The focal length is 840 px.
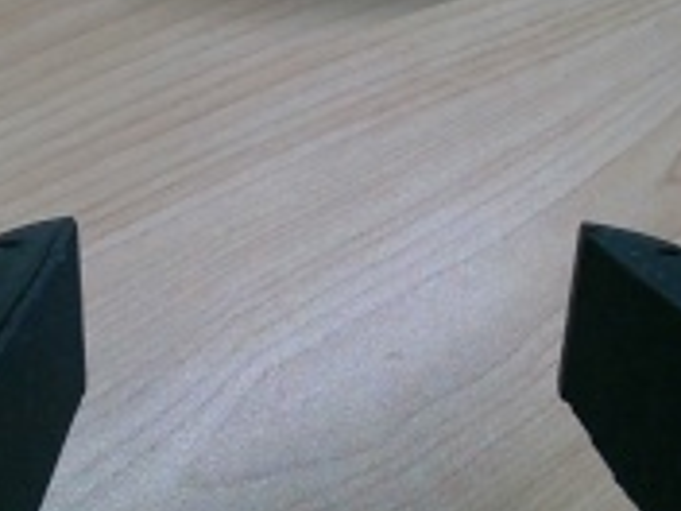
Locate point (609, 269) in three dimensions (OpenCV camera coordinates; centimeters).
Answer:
(2.9, 0.1, 9.5)

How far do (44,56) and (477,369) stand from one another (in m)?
0.128

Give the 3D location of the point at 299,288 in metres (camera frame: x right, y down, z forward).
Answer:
(-0.009, 0.006, 0.167)

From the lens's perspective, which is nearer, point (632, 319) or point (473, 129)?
point (632, 319)

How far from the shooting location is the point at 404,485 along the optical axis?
144mm

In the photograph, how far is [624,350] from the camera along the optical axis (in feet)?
0.304

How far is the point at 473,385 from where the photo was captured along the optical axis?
15.8 cm

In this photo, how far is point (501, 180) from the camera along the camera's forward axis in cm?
19.4

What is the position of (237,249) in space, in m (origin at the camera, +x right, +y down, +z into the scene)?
(-0.021, -0.001, 0.171)

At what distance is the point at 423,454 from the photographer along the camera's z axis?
0.485ft

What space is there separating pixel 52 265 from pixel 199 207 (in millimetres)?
89

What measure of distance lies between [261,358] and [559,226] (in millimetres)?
73

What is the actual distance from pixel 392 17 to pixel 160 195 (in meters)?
0.089

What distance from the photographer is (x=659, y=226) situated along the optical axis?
190 millimetres

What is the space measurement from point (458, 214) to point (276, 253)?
0.135 ft

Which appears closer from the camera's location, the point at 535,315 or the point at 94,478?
the point at 94,478

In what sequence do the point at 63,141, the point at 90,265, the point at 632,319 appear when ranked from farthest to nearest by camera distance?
1. the point at 63,141
2. the point at 90,265
3. the point at 632,319

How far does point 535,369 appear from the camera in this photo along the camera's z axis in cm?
16.2

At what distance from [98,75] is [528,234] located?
10.7 cm

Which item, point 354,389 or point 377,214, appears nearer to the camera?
point 354,389

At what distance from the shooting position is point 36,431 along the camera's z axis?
0.081 meters

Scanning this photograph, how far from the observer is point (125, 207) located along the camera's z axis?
174 mm

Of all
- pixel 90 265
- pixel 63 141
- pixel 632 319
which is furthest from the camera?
pixel 63 141
